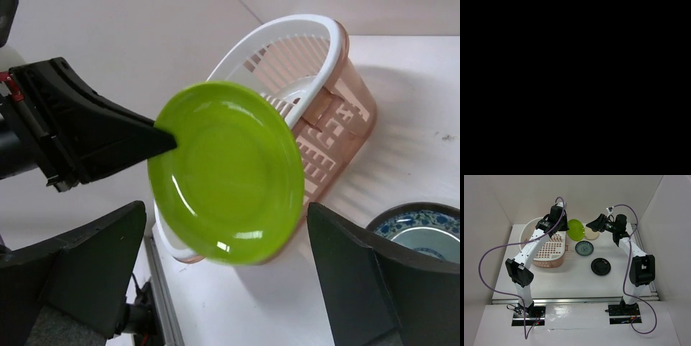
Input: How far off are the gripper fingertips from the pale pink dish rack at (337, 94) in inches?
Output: 9.9 inches.
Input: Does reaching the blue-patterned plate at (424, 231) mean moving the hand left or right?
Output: Right.
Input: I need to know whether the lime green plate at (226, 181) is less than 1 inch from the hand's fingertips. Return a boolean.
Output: False
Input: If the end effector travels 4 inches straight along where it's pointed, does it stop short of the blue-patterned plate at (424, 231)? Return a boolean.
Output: False
